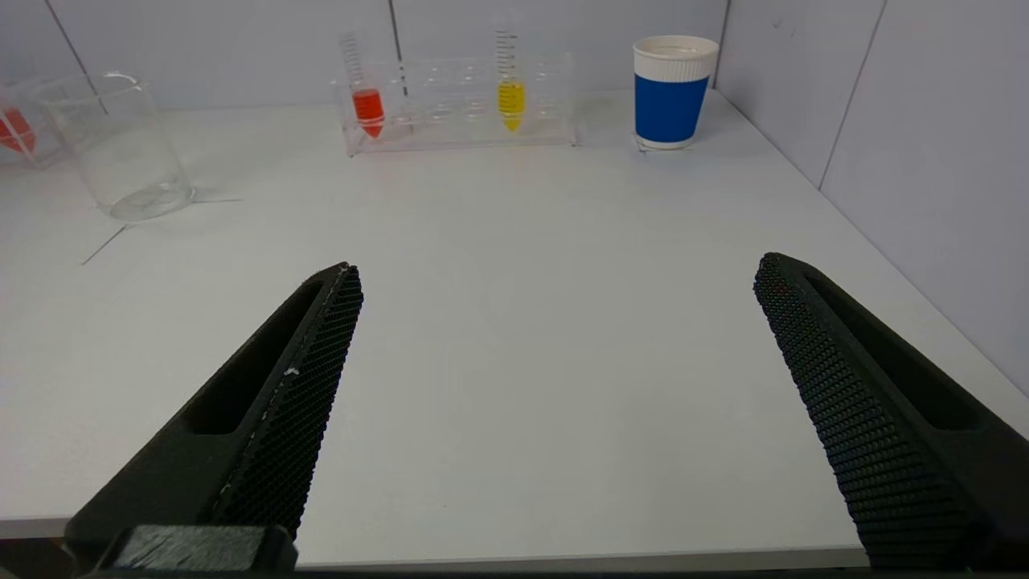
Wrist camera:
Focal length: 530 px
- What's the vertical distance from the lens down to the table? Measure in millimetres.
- 213 mm
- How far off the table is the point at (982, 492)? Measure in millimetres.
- 151 mm
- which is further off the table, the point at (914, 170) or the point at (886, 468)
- the point at (886, 468)
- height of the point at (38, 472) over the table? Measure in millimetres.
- 0 mm
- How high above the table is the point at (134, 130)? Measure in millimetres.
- 72 mm
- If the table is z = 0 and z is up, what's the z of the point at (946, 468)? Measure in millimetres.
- 150 mm
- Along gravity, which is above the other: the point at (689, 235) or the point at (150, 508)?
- the point at (150, 508)
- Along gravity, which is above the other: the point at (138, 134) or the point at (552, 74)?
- the point at (138, 134)
